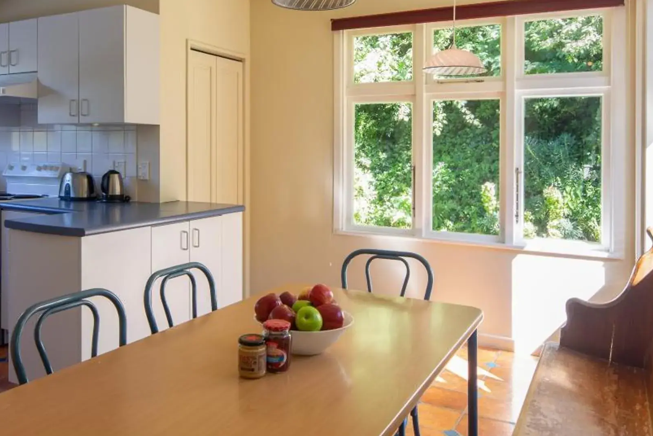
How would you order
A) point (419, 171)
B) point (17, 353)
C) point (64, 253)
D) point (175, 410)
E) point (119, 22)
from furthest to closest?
point (419, 171) > point (119, 22) > point (64, 253) > point (17, 353) > point (175, 410)

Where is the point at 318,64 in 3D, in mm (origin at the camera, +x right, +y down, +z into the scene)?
(-63, -1189, 4525)

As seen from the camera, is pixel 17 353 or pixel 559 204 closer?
pixel 17 353

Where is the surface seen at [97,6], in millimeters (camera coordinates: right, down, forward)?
(-1630, -1504, 4026)

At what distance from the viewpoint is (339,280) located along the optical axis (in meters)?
4.81

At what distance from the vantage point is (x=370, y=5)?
4349 millimetres

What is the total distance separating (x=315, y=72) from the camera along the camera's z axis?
4.55m

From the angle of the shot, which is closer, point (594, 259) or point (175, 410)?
point (175, 410)

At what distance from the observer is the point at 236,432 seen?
1.21 metres

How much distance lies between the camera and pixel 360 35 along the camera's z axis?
447cm

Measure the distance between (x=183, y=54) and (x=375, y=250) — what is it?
83.4 inches

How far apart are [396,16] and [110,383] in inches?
139

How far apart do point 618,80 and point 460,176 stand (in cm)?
114

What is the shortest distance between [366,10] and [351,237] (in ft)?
5.55

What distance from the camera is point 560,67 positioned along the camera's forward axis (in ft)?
12.9

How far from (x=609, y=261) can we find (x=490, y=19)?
1716mm

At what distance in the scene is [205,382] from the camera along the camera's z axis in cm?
145

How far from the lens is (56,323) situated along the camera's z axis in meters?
2.97

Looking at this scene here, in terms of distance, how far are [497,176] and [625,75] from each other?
0.98 meters

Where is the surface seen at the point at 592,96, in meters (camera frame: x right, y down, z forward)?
(1.67, -0.78, 3.86)

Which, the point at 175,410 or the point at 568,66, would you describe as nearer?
the point at 175,410

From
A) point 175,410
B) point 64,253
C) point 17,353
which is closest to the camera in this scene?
point 175,410

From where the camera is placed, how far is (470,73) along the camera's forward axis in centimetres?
379
